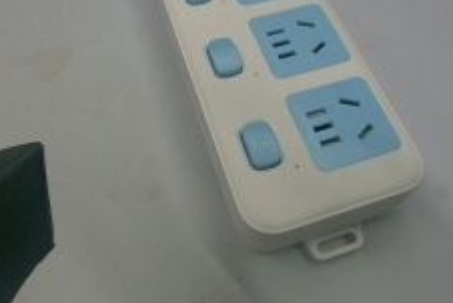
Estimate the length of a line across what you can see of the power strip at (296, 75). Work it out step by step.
Real span ≈ 7.0 cm
Edge pixels: (197, 108), (359, 55)
Apparent span = √((359 - 197)² + (108 - 55)²) = 170 px
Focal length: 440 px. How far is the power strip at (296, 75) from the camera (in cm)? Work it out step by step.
Depth = focal length · real span / apparent span = 440 · 7.0 / 170 = 18.1 cm
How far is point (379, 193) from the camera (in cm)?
15.0
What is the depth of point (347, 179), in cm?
15.2
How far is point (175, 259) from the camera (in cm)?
16.6
